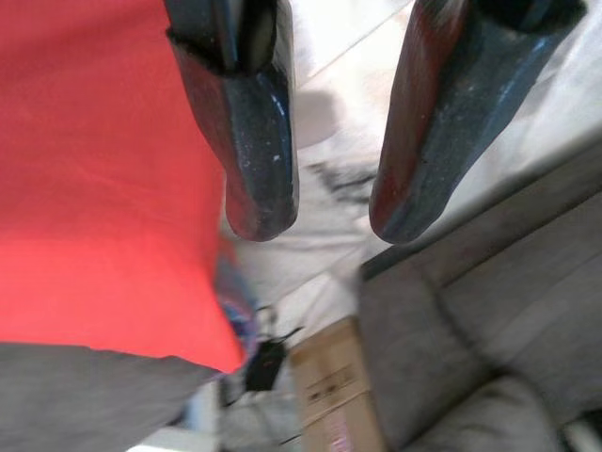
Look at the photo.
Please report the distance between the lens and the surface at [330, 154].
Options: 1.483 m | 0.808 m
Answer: 0.808 m
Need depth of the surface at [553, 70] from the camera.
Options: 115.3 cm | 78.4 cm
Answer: 78.4 cm
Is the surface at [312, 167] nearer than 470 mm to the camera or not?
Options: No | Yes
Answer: No
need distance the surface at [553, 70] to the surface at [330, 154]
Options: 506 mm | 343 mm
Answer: 506 mm
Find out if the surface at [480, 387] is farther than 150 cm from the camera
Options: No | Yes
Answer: No
